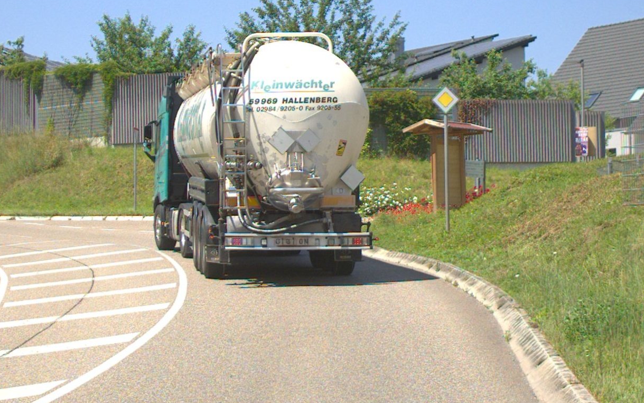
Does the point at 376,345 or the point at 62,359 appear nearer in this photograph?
the point at 62,359

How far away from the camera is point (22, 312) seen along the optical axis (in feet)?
76.7

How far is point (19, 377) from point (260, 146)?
484 inches

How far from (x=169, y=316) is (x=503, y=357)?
631 centimetres

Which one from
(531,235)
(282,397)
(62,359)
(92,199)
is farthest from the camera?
(92,199)

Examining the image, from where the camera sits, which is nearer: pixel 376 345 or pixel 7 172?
pixel 376 345

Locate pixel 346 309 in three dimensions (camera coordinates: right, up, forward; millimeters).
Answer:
(319, -1407, 23849)

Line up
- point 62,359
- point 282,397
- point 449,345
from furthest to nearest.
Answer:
point 449,345 > point 62,359 > point 282,397

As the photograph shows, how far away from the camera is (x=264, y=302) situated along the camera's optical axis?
25.1 m

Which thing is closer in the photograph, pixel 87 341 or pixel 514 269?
pixel 87 341

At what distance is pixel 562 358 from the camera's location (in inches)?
609

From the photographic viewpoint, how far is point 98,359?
55.5 feet

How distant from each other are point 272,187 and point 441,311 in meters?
5.27

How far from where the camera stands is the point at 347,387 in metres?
14.6

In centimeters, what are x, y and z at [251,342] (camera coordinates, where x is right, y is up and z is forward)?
(-74, -147, 1889)

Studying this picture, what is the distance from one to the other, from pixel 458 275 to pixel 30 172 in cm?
4880

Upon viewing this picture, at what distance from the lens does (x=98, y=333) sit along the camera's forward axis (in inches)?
774

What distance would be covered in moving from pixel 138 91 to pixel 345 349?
197ft

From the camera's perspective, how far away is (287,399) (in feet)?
45.1

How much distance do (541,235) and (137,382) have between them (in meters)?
16.6

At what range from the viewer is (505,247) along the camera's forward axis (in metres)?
31.3

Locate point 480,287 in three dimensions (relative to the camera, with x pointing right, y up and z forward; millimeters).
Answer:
(2318, -1248, 26536)

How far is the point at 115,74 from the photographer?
77779mm
